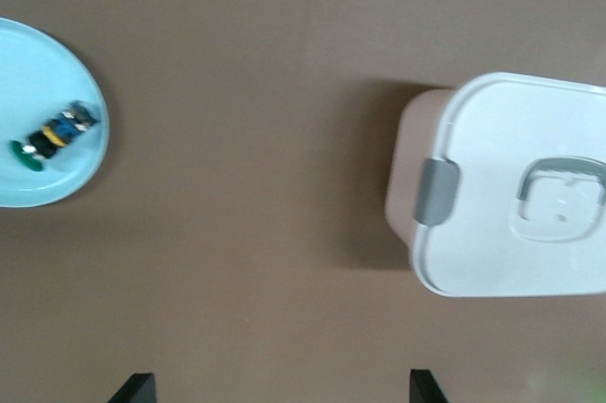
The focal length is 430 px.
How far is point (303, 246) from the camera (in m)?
0.568
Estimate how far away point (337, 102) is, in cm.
51.7
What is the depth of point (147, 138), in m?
0.475
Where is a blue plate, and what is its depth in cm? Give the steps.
Location: (17, 78)
Opposite edges: (31, 28), (31, 206)
Size in pixels = 206 - 28 = 178 px
Physical size ≈ 17.8 cm
Depth = focal length × physical size / size in pixels = 430 × 17.8 / 178 = 43.0 cm
